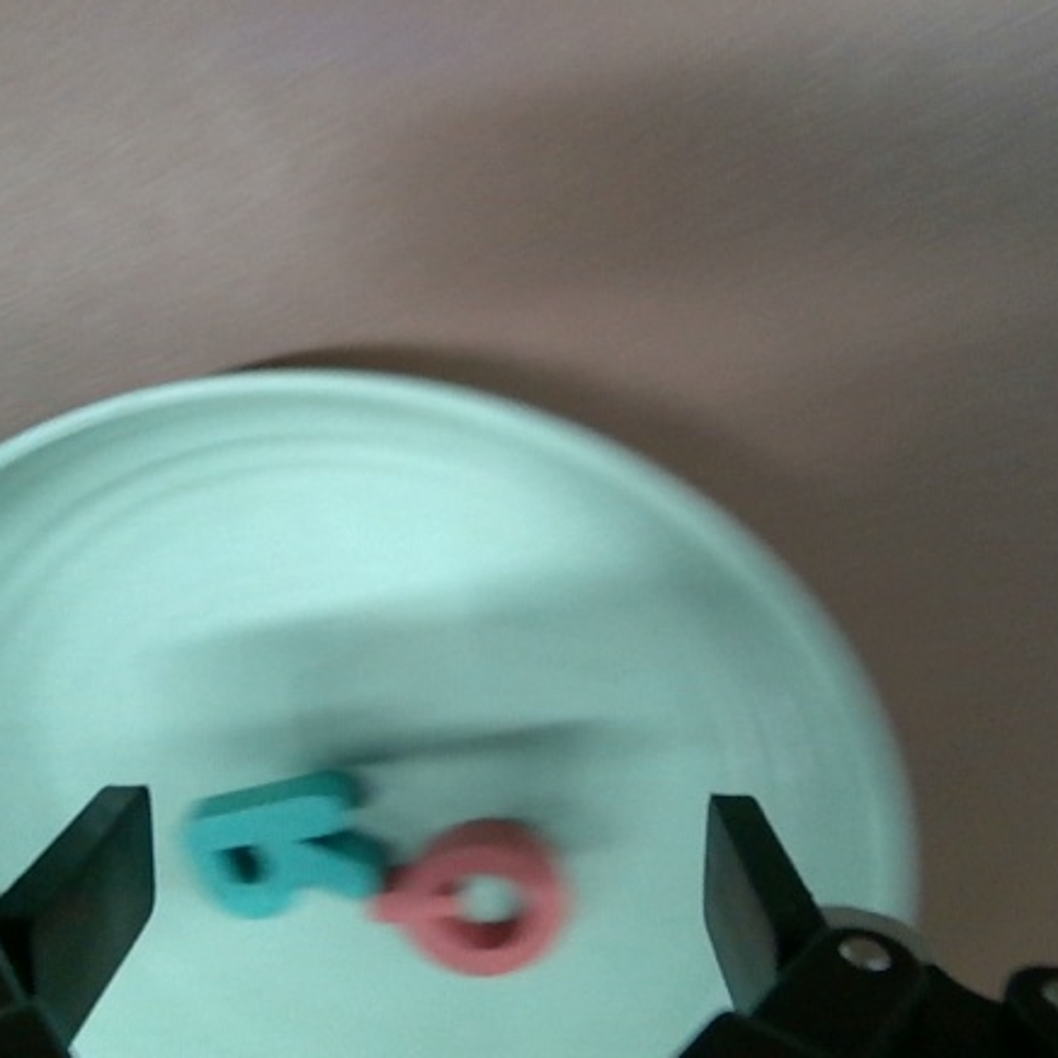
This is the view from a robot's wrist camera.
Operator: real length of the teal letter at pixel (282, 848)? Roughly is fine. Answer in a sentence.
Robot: It measures roughly 0.03 meters.
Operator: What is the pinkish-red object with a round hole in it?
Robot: It's a toy letter Q.
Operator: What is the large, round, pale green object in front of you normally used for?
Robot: It's a plate, normally used for holding or serving food.
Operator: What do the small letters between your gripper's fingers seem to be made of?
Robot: They look like they're made of foam or a similar soft material.
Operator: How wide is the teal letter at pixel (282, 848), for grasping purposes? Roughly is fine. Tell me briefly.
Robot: Close to 0.02 meters.
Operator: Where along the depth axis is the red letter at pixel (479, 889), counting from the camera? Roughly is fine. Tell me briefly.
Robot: Looks like 0.19 meters.
